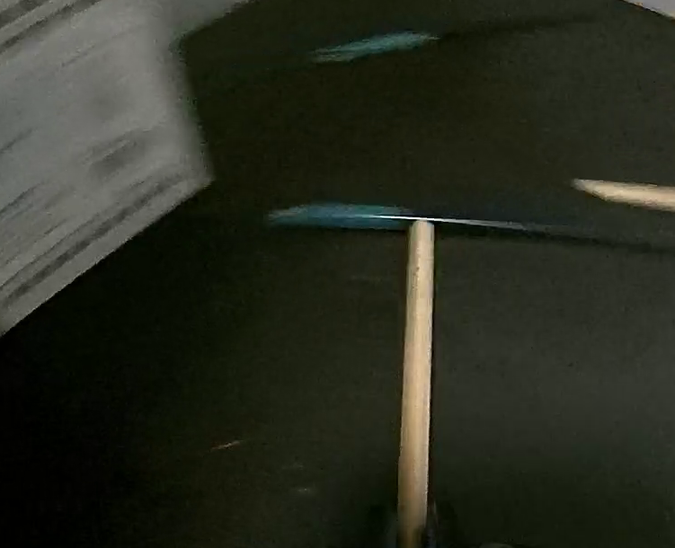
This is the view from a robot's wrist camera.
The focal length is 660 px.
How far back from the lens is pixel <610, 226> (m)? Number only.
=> 0.243
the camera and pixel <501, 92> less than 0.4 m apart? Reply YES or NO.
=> YES
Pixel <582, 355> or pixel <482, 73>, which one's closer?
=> pixel <582, 355>
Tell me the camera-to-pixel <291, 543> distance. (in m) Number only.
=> 0.178
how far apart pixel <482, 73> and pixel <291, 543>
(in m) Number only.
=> 0.241
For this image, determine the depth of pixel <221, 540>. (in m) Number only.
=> 0.180
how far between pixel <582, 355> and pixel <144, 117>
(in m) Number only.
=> 0.172
